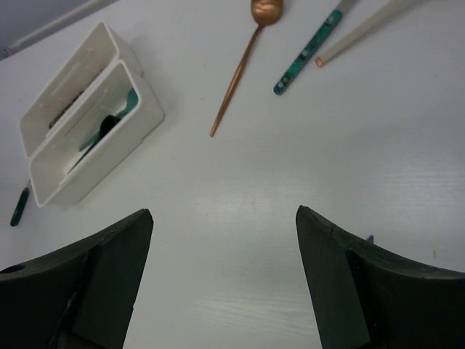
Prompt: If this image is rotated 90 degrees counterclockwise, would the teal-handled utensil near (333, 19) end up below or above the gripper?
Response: above

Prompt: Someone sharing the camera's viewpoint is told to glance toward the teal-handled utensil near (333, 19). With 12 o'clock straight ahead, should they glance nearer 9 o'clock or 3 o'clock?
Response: 3 o'clock

